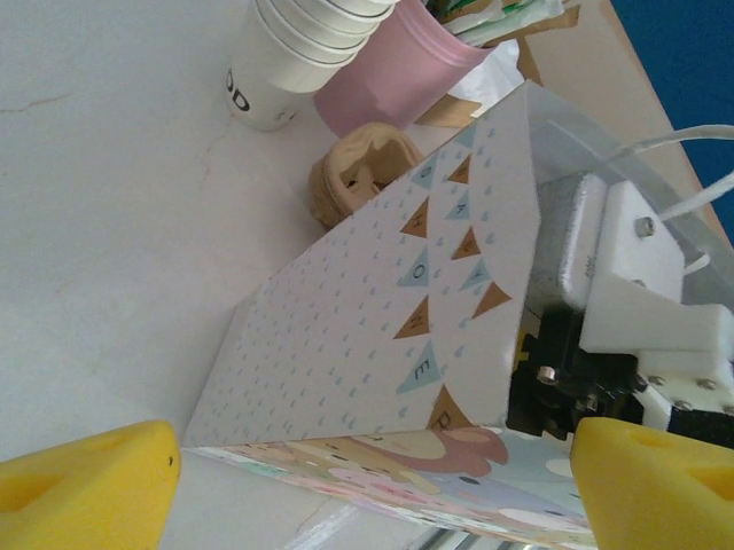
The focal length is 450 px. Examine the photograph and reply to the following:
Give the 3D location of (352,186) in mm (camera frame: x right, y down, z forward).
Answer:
(-13, -78, 398)

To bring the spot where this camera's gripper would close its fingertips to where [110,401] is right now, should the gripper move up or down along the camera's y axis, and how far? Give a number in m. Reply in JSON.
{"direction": "down", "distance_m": 0.046}

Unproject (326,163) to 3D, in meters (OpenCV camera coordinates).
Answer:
(-0.032, -0.085, 0.347)

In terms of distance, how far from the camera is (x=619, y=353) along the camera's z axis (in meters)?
0.10

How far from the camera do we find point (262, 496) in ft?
1.03

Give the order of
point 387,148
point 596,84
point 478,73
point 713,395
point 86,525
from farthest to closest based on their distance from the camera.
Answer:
point 596,84
point 478,73
point 387,148
point 713,395
point 86,525

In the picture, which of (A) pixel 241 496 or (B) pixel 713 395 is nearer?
(B) pixel 713 395

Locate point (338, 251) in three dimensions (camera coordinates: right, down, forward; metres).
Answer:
(-0.013, -0.011, 0.211)

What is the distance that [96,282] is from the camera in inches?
11.80

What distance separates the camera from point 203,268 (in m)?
0.34

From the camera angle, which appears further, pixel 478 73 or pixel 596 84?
pixel 596 84

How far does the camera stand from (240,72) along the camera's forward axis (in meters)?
0.35

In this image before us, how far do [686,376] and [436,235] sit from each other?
0.08 meters

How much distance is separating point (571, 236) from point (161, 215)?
0.31 meters

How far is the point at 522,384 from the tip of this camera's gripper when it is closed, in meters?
0.04

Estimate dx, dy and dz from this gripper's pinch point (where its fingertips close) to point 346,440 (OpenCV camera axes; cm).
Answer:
(-0.8, 1.9, 5.2)

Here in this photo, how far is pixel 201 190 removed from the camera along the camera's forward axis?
360 mm

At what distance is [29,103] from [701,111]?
76.4cm

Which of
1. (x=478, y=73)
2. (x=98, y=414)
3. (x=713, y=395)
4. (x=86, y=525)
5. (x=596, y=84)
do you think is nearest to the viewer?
(x=86, y=525)

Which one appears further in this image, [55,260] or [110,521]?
[55,260]

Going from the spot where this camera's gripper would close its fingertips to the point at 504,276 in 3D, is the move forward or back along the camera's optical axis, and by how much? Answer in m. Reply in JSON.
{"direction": "forward", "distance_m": 0.020}

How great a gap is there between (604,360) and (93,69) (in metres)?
0.40

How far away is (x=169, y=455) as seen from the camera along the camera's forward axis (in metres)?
0.09

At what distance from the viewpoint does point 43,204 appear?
29.6 cm

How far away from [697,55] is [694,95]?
50 mm

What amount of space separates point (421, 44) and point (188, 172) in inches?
8.27

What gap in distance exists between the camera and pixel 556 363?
103 mm
